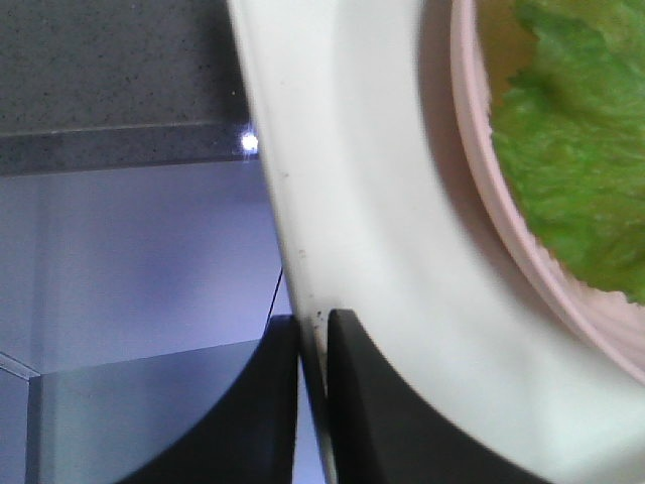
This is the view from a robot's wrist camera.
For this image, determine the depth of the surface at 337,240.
5.3 inches
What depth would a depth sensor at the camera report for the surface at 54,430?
35.7 inches
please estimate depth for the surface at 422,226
5.9 inches
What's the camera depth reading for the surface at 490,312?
5.9 inches
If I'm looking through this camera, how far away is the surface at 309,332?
4.7 inches
